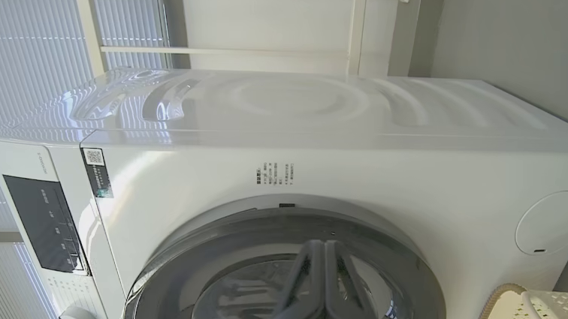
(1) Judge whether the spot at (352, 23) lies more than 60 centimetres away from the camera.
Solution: yes
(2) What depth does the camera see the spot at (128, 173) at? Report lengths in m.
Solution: 0.444 metres
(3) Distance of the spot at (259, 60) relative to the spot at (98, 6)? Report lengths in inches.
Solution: 19.7 inches
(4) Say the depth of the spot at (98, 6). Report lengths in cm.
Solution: 117.9 centimetres
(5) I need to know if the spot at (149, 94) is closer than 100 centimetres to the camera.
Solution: yes
